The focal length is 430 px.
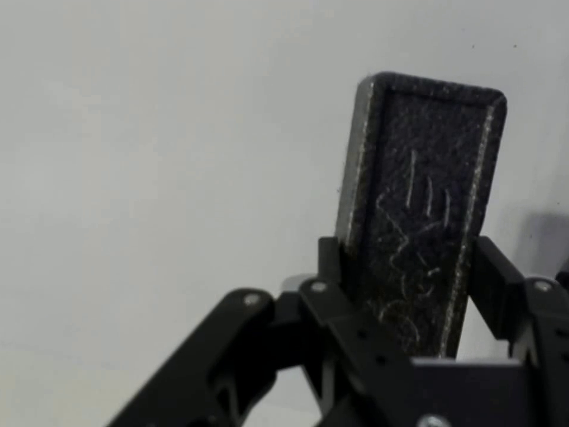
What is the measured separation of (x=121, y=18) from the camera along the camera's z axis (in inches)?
10.09

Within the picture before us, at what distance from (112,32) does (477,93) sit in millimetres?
211

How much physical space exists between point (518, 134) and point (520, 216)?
0.172 ft

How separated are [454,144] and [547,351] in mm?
77

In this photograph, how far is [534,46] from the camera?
25.7cm

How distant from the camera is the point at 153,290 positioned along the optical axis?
0.276m

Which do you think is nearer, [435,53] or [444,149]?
[444,149]

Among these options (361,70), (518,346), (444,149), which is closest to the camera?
(518,346)

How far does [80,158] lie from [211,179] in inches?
3.11

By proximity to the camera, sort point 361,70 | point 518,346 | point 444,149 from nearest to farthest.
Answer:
point 518,346 < point 444,149 < point 361,70

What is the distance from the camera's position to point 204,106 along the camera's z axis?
0.258 m

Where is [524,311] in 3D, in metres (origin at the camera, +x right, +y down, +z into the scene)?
(0.062, 0.025, 0.107)

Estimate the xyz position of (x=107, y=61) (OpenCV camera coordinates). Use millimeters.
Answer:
(-102, -88, 263)

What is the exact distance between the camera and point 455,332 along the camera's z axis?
0.152 metres

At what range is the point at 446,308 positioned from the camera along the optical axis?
150mm

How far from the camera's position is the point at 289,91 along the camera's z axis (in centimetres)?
25.3

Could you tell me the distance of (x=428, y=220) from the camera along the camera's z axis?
0.483ft

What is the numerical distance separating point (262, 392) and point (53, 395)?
0.742 ft

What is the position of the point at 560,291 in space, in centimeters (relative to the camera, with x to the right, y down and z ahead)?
(7.8, 2.2, 11.7)

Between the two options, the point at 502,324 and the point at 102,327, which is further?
the point at 102,327

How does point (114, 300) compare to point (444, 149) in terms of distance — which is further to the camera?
point (114, 300)

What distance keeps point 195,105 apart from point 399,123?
149 mm

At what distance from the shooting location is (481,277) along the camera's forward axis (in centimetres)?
14.4
